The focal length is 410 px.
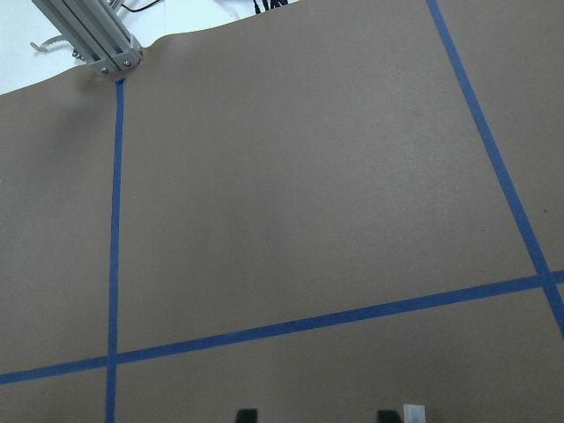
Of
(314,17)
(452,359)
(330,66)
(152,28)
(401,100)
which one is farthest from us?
(152,28)

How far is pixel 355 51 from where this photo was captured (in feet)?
1.54

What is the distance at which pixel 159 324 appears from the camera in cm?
39.7

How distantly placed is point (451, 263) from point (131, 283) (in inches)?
12.29

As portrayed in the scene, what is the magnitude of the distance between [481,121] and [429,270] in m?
0.16

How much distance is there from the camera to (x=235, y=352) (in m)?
0.37

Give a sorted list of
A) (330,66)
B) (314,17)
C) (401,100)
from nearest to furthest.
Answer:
(401,100)
(330,66)
(314,17)

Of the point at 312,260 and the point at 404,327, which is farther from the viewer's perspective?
the point at 312,260

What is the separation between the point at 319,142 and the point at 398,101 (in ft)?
0.31

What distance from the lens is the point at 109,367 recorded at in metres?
0.39

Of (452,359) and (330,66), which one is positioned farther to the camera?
(330,66)

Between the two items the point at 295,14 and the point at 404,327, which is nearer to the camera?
the point at 404,327

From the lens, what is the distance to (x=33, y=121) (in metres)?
0.56

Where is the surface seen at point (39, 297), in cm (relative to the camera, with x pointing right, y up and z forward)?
(-26.5, -9.5, 44.2)

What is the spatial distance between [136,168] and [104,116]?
10.3cm

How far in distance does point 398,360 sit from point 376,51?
0.33 metres

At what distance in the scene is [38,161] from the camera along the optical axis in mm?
523

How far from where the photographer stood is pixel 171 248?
0.43 meters

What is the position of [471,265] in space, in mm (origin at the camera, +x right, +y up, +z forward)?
(162, -48, 349)

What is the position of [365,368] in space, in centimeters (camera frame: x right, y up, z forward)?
(6.9, -13.2, 33.8)

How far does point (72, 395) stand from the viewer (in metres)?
0.39

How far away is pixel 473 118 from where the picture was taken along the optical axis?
401 millimetres

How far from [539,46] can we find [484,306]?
278 millimetres
